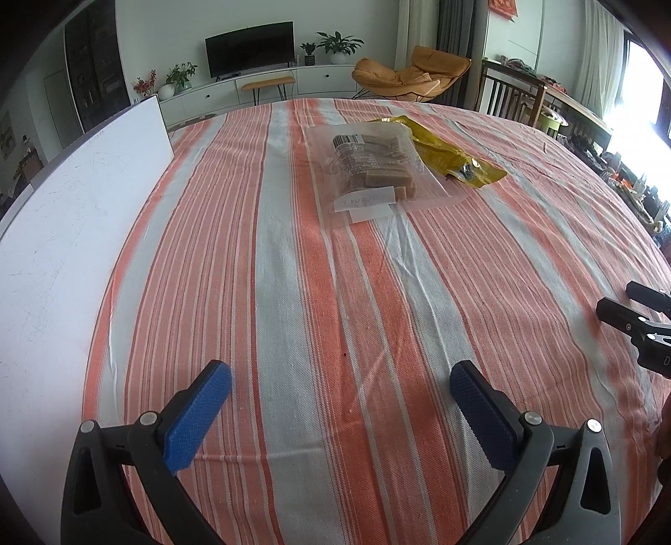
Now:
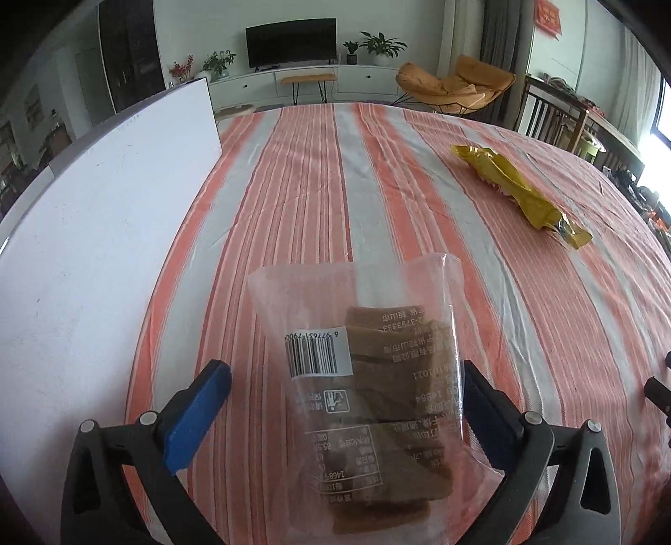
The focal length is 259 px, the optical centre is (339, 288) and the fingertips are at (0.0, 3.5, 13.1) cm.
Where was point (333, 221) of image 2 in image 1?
[248, 191]
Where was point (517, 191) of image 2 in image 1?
[423, 148]
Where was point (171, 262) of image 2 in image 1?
[130, 241]
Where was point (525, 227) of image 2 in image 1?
[433, 177]
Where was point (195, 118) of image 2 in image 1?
[148, 131]
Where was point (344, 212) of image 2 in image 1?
[258, 184]
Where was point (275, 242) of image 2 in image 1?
[203, 213]
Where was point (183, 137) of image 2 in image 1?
[138, 146]
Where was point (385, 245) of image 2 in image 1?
[285, 203]
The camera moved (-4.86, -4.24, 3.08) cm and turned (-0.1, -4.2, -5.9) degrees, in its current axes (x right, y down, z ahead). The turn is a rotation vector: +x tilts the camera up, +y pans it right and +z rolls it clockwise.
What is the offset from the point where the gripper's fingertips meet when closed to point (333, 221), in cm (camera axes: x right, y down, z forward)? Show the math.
Same point in image 1: (248, 191)
Lens distortion: too large to triangulate
Depth by eye ≈ 17.0 cm
Right of the camera = (x - centre x) · depth / focal length = (333 - 339) · 17.0 / 259 = -0.4 cm
Down from the camera = (y - centre y) · depth / focal length = (221 - 288) · 17.0 / 259 = -4.4 cm
From the fingertips = (right, down, depth) - fingertips = (-0.4, -4.4, 17.0) - (0.0, 3.5, 13.1) = (-0.4, -7.9, 3.9) cm
Between the fingers? no
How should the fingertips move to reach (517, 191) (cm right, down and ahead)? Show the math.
Same point in image 1: (423, 148)
Lens distortion: too large to triangulate
Depth by eye ≈ 17.9 cm
Right of the camera ≈ 16.0 cm
Down from the camera ≈ -8.6 cm
From the fingertips = (right, down, depth) - fingertips = (16.0, -8.6, 17.9) - (0.0, 3.5, 13.1) = (16.0, -12.1, 4.8) cm
Between the fingers? no
